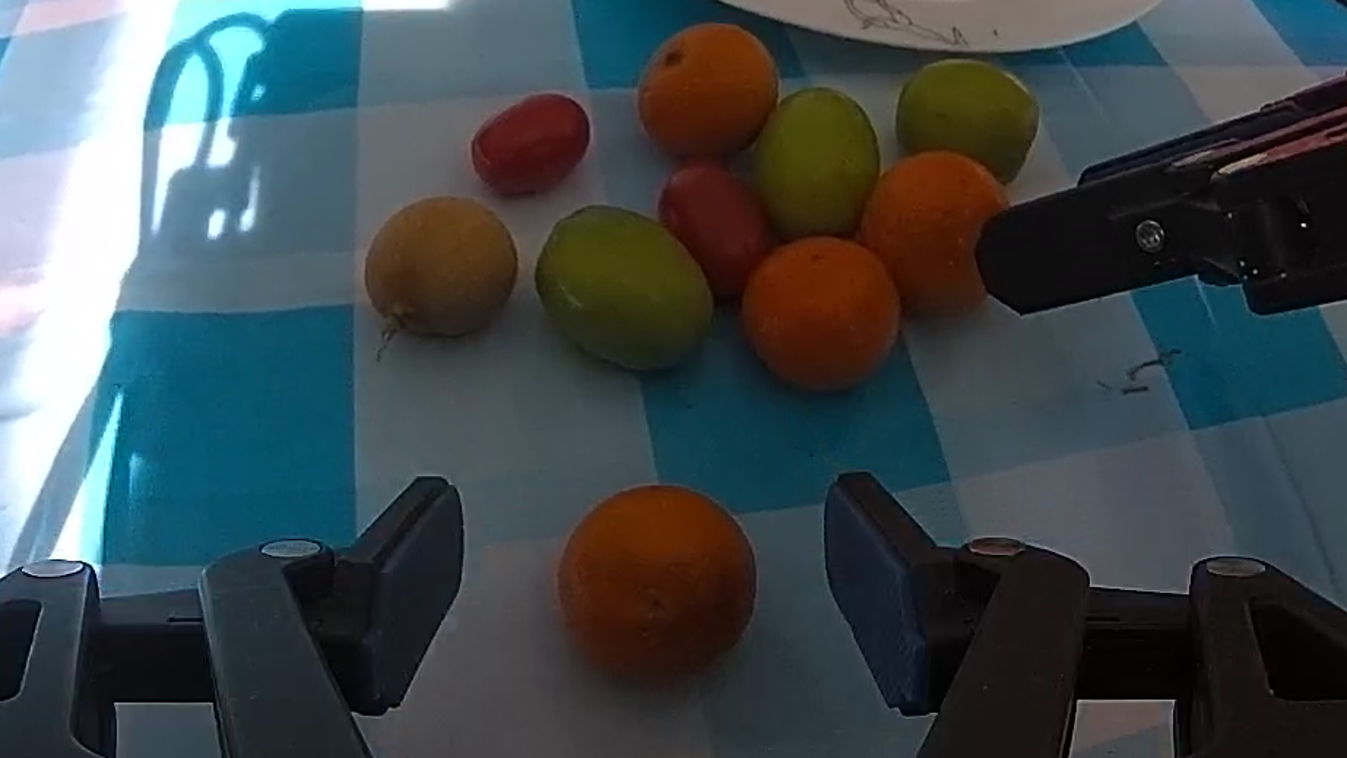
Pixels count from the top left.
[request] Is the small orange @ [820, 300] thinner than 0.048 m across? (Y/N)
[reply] Y
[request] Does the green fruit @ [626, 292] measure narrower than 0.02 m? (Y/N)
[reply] N
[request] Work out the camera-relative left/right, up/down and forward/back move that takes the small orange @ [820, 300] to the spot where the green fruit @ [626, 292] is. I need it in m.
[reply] 0.036 m left, 0.001 m up, 0.000 m forward
